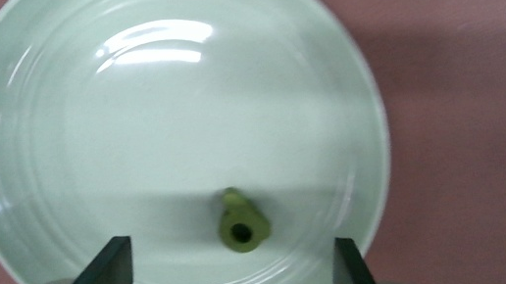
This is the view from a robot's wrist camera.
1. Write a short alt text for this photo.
A small green object with a dark round hole rests on a pale, shiny plate, with dark gripper tips at the bottom edge.
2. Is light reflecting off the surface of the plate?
Yes, there are bright reflections
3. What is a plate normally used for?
Serving or holding food
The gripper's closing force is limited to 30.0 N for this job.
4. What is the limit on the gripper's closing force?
The gripper's closing force is limited to 30.0 N.
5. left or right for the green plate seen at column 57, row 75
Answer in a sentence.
In this image, the green plate seen at column 57, row 75 sits on the gripper's left.
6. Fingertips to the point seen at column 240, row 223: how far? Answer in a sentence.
The point seen at column 240, row 223 lies roughly 3.6 centimetres from the fingertips.
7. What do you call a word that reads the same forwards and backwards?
A palindrome
